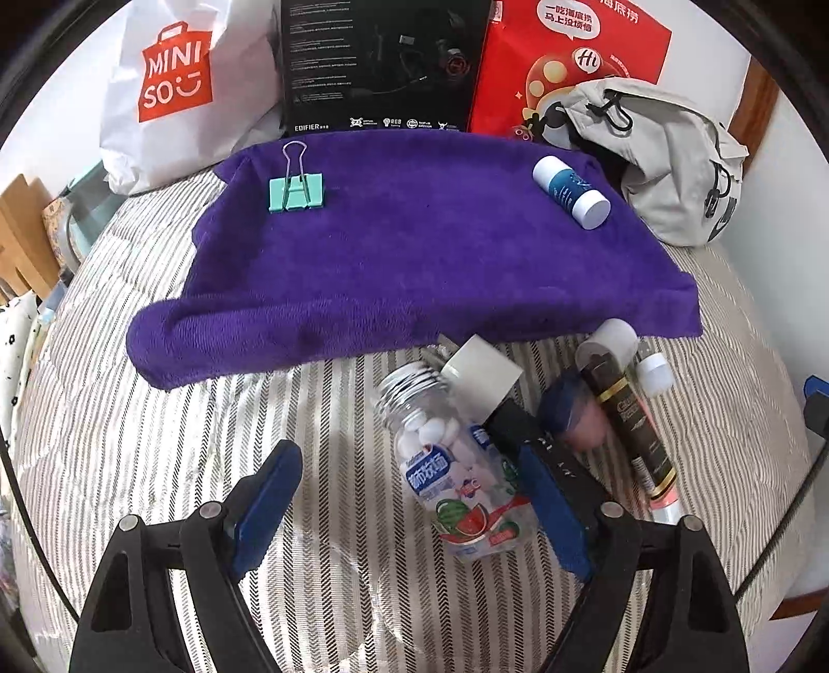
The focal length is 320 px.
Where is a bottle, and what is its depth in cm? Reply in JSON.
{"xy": [456, 473], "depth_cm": 10.2}
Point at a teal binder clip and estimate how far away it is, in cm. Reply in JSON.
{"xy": [291, 192], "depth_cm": 20.2}
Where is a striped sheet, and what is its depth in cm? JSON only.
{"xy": [355, 585], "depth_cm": 10.6}
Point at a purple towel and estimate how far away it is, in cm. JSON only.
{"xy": [436, 232], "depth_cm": 20.6}
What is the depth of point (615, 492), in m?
0.131
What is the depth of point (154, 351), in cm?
11.2
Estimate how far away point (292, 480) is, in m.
0.097
